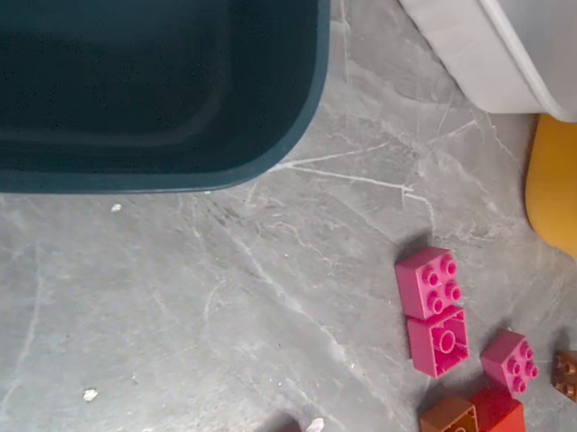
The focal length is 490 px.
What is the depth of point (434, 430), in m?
0.305
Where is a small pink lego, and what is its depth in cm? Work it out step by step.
Pixel: (506, 359)
Opposite edges: (491, 342), (532, 380)
Apparent size = √((532 − 491)² + (380 − 342)²) = 56 px
Real size ≈ 3.9 cm
Distance from the camera = focal length × real size / apparent size = 490 × 3.9 / 56 = 34.1 cm
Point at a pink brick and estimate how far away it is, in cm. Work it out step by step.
Pixel: (439, 343)
Opposite edges: (435, 317), (443, 374)
Apparent size = √((443 − 435)² + (374 − 317)²) = 58 px
Real size ≈ 3.6 cm
Distance from the camera = focal length × real size / apparent size = 490 × 3.6 / 58 = 30.4 cm
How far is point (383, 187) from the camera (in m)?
0.287
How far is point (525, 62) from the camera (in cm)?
24.7
